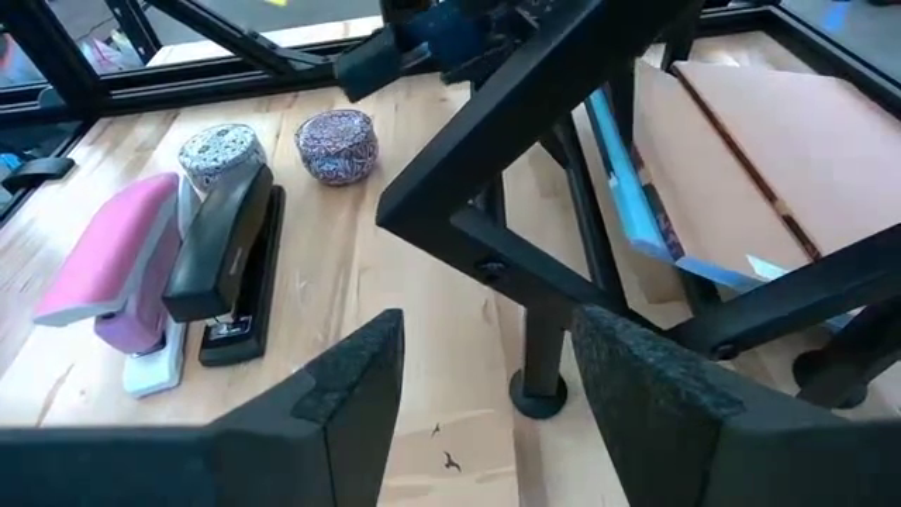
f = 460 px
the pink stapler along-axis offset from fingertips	107mm
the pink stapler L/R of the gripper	left
